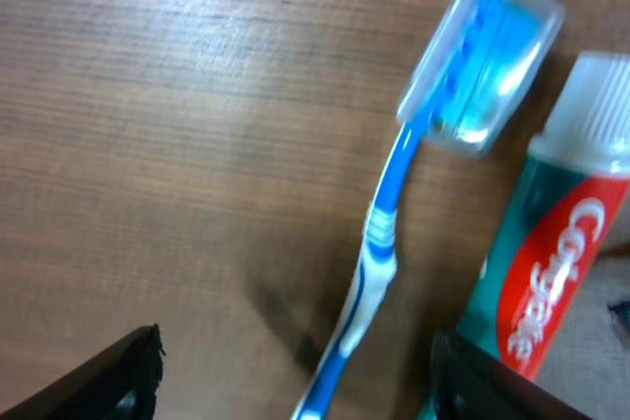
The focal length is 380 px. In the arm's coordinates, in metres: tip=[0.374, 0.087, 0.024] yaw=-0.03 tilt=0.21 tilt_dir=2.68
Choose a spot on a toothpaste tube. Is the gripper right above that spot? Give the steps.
Toothpaste tube: pixel (583, 162)
Where the gripper would land: (316, 275)
Offset right in the image ≈ 0.061 m
Offset up in the image ≈ 0.047 m
Image right, in the arm's axes = (cos(yaw), sin(yaw)) = (cos(-0.03), sin(-0.03)) = (1.000, -0.030)
Image up, in the arm's axes = (-sin(yaw), cos(yaw)) = (0.030, 1.000)
Move = offset right × image right + offset up × image up = 0.061 × (1.000, -0.030) + 0.047 × (0.030, 1.000) = (0.062, 0.045) m
Target = tip + move = (0.374, 0.087) + (0.062, 0.045) = (0.436, 0.132) m
Length of the move = √(0.062² + 0.045²) = 0.077 m
Lined up (within 0.02 m)? 0.077 ≥ 0.02, so no
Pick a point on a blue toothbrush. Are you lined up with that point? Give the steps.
Blue toothbrush: pixel (492, 39)
Where the gripper would land: (316, 275)
Offset right in the image ≈ 0.041 m
Offset up in the image ≈ 0.071 m
Image right, in the arm's axes = (cos(yaw), sin(yaw)) = (cos(-0.03), sin(-0.03)) = (1.000, -0.030)
Image up, in the arm's axes = (-sin(yaw), cos(yaw)) = (0.030, 1.000)
Move = offset right × image right + offset up × image up = 0.041 × (1.000, -0.030) + 0.071 × (0.030, 1.000) = (0.043, 0.070) m
Target = tip + move = (0.374, 0.087) + (0.043, 0.070) = (0.417, 0.157) m
Length of the move = √(0.043² + 0.070²) = 0.082 m
Lined up (within 0.02 m)? 0.082 ≥ 0.02, so no
